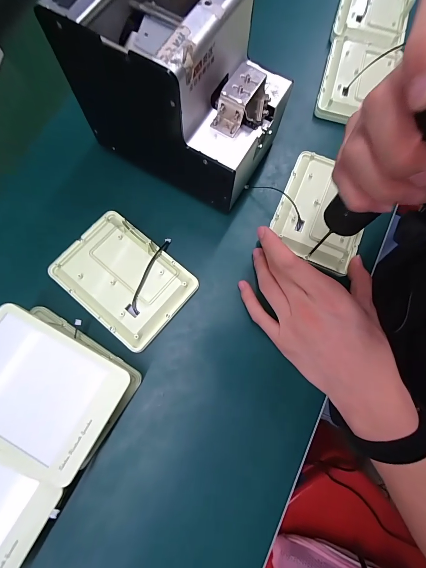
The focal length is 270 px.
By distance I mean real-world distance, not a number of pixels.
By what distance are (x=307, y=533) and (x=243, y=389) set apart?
1.277 ft

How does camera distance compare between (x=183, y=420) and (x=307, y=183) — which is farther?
(x=307, y=183)

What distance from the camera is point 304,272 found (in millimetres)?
245

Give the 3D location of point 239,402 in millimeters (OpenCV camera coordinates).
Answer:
(27, 123, 283)

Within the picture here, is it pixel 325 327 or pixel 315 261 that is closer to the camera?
pixel 325 327

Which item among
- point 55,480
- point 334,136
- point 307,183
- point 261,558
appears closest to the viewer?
point 55,480

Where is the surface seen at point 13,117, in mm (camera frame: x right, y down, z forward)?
(-297, -248, 405)

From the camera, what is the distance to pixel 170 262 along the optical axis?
0.296 metres

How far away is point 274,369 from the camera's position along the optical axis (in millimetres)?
278

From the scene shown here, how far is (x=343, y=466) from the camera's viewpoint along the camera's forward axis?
543 millimetres

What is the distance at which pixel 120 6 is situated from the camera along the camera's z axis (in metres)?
0.217

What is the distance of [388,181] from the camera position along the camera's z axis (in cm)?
15.2

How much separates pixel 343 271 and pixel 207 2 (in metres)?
0.264

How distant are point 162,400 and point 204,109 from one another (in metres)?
0.290

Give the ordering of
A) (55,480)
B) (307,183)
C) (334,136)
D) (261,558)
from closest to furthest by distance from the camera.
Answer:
1. (55,480)
2. (261,558)
3. (307,183)
4. (334,136)

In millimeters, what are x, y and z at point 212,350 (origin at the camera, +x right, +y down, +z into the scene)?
(-1, 70, 286)

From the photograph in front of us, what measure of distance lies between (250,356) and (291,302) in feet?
0.236

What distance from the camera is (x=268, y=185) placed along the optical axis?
336 mm

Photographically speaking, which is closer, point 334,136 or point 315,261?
point 315,261

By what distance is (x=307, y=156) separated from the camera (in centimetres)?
33.3

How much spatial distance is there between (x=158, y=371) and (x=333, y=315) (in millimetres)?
176

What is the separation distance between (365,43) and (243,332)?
436 millimetres

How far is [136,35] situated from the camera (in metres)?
0.228
